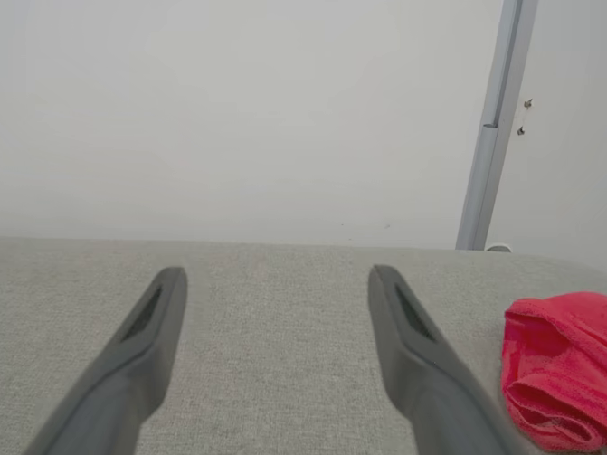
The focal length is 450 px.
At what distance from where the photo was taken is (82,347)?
30.6 cm

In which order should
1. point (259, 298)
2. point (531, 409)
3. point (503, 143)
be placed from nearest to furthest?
1. point (531, 409)
2. point (259, 298)
3. point (503, 143)

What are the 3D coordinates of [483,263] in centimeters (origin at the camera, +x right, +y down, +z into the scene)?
(17.6, 3.5, 45.7)

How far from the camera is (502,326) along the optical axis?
14.34 inches

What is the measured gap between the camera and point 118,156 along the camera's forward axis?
0.606 m

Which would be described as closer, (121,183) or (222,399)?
(222,399)

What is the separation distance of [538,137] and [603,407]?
1.691ft

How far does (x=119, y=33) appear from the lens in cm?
53.1

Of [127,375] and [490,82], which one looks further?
[490,82]

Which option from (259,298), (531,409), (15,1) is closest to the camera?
(531,409)

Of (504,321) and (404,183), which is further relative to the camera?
(404,183)

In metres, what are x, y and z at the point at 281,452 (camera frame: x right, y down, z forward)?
(-0.012, 0.123, 0.250)

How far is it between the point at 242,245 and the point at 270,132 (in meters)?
0.213

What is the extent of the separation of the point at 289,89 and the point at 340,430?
436mm

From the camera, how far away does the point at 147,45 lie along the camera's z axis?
1.776ft

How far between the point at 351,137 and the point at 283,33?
6.48 inches

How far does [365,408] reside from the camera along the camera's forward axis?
0.923 ft

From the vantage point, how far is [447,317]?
36.8cm

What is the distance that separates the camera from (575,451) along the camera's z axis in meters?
0.268

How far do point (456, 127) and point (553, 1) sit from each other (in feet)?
0.646

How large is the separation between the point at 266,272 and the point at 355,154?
28.4 cm

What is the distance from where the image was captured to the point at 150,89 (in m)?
0.568

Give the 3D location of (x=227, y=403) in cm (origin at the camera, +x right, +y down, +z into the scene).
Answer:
(-4.6, 10.7, 27.5)
